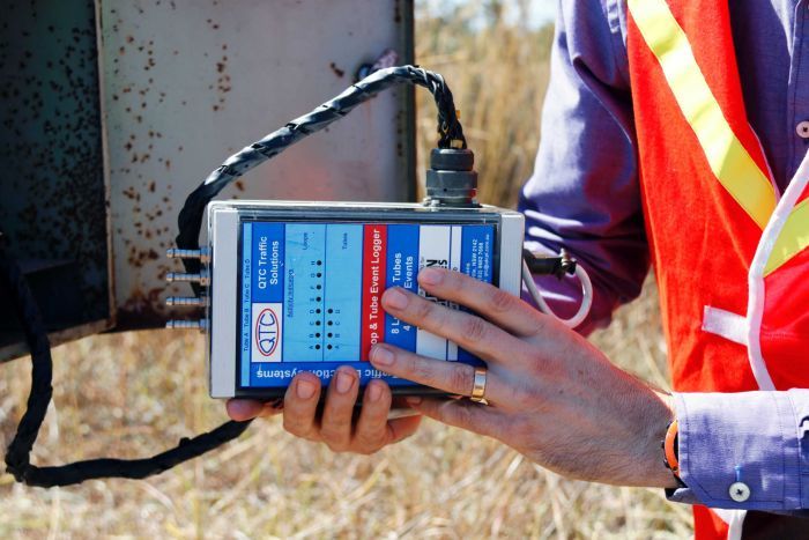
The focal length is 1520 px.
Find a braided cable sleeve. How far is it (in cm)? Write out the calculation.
Location: (307, 128)
Endpoints: (178, 216), (442, 78)
Size in the image = √((442 - 178)² + (216 - 78)²) = 298 px
Real size ≈ 15.8 cm
Distance = focal length × real size / size in the image = 1520 × 15.8 / 298 = 80.6 cm
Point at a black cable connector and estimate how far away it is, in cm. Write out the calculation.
Location: (451, 178)
Endpoints: (451, 148), (452, 205)
Size in the image = √((452 - 451)² + (205 - 148)²) = 57 px
Real size ≈ 3.0 cm
Distance = focal length × real size / size in the image = 1520 × 3.0 / 57 = 80.0 cm
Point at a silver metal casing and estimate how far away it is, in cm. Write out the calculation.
Location: (323, 213)
Endpoints: (209, 287), (519, 213)
Size in the image = √((519 - 209)² + (287 - 213)²) = 319 px
Real size ≈ 16.1 cm
Distance = focal length × real size / size in the image = 1520 × 16.1 / 319 = 76.7 cm
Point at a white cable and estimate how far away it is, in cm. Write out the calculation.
Location: (547, 308)
Endpoints: (522, 281), (591, 307)
Size in the image = √((591 - 522)² + (307 - 281)²) = 74 px
Real size ≈ 4.3 cm
Distance = focal length × real size / size in the image = 1520 × 4.3 / 74 = 88.3 cm
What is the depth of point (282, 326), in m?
0.772
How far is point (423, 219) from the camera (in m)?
0.777
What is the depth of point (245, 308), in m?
0.768
